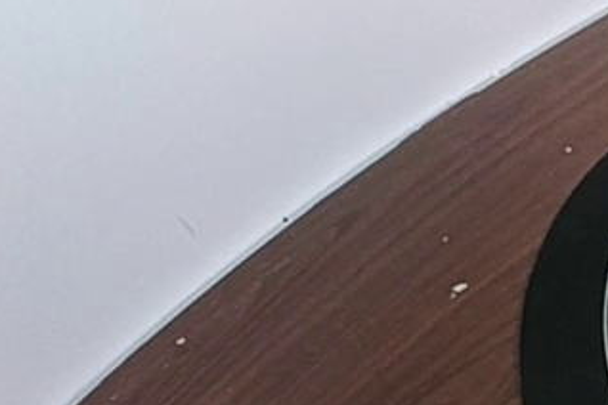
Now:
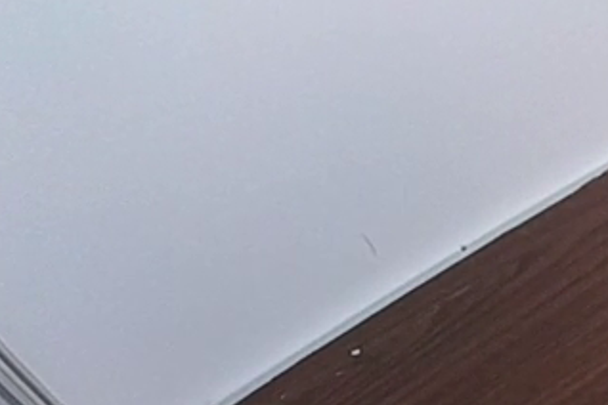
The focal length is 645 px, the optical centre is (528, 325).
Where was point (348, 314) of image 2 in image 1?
[173, 302]
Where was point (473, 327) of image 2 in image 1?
[294, 300]
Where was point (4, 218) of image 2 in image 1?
out of view
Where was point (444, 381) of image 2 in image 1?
[268, 360]
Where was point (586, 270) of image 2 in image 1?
[406, 228]
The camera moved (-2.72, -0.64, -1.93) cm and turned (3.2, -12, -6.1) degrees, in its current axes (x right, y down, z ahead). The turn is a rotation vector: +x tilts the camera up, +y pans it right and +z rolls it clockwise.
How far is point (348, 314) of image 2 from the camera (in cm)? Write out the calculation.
Match in image 1: (173, 302)
Lens distortion: too large to triangulate
Estimated depth ≈ 51.9 cm
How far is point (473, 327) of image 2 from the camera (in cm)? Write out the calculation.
Match in image 1: (294, 300)
Lens distortion: too large to triangulate
Estimated depth ≈ 45.6 cm
